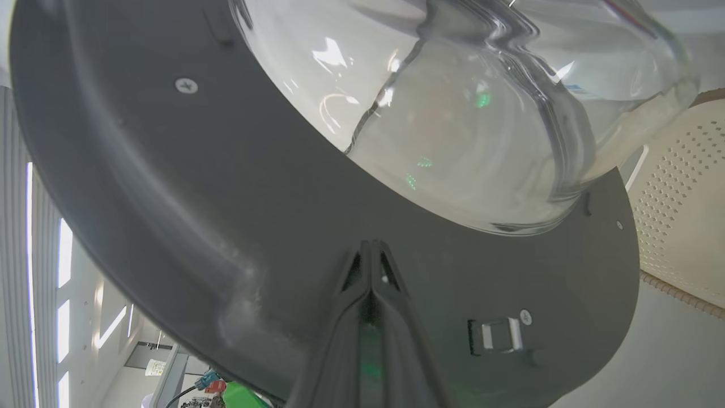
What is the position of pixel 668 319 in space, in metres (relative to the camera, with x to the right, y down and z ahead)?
(0.479, 0.142, 0.407)

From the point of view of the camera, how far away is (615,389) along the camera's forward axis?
0.44 metres

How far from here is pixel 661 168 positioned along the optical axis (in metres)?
0.48

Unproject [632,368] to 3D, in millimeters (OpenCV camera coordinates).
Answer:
(443, 229, 430)

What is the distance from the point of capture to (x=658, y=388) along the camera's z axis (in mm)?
390

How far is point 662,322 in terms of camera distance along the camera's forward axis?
0.41 metres

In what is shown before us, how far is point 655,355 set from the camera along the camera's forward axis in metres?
0.41

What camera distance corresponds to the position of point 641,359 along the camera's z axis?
424 millimetres

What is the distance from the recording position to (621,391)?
0.43m

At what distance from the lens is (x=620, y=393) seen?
433mm

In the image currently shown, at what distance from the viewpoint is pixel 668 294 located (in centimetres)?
41.7
